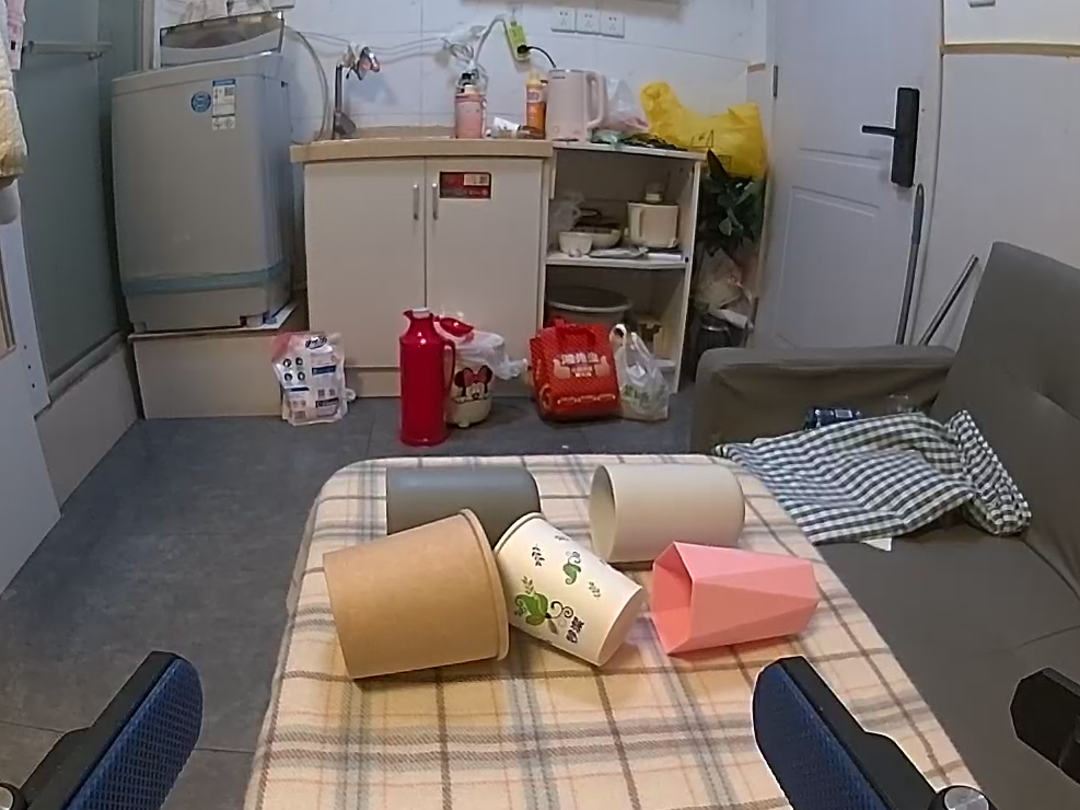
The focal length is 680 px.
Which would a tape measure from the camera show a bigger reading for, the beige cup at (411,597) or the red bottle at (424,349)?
The red bottle.

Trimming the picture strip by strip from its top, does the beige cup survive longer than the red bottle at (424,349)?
Yes.

